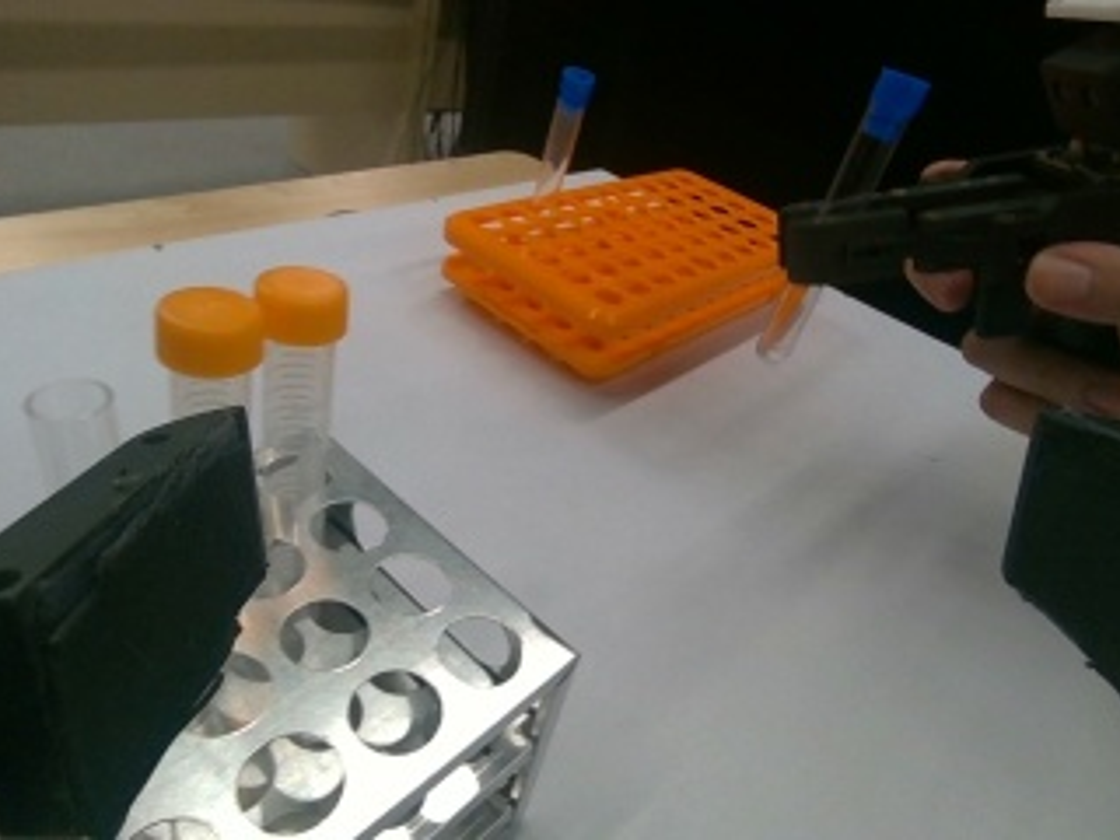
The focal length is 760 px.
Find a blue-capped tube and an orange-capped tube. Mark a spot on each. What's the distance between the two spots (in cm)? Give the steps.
Blue-capped tube: at (901, 92), depth ≈ 24.1 cm
Orange-capped tube: at (211, 323), depth ≈ 15.0 cm
Offset across the image ≈ 19.8 cm
Depth offset = 24.1 - 15.0 = 9.1 cm
Total distance = sqrt(offset across the image^2 + depth offset^2) = sqrt(19.8^2 + 9.1^2) = 21.8 cm
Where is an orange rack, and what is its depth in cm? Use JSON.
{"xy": [610, 267], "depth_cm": 40.7}
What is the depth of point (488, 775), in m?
0.176
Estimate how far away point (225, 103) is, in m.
1.554
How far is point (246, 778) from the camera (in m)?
0.138
